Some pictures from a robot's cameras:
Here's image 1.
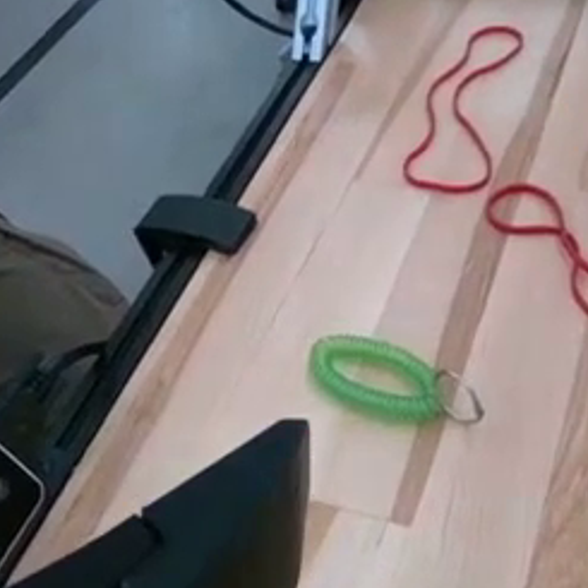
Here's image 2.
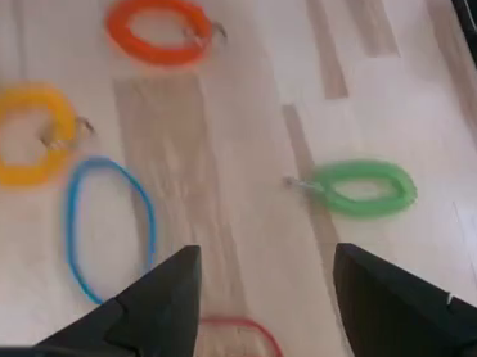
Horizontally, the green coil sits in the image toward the right.
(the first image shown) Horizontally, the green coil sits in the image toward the right.
